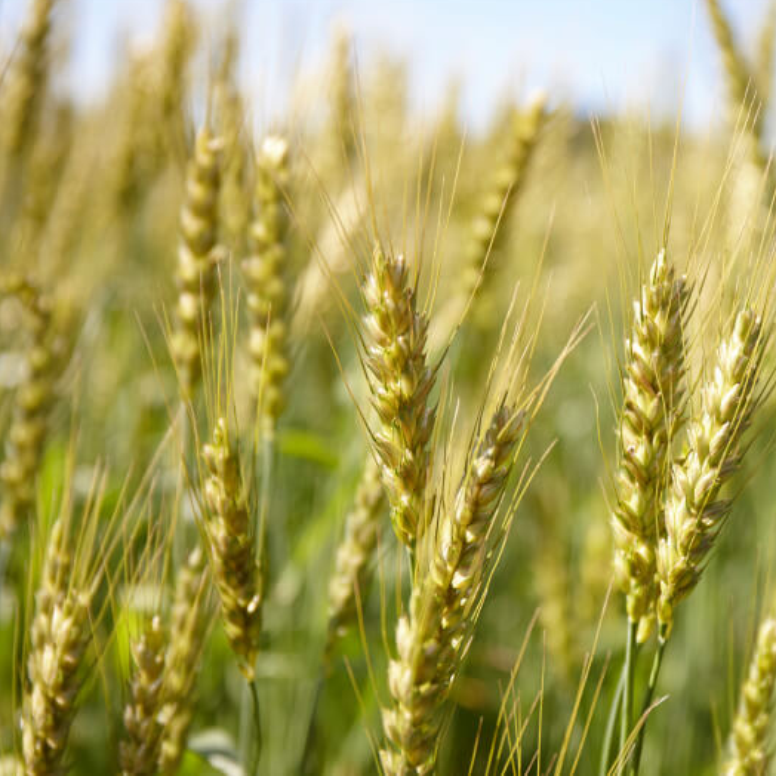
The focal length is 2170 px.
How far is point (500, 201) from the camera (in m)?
0.69
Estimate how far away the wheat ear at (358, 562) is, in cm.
57.7
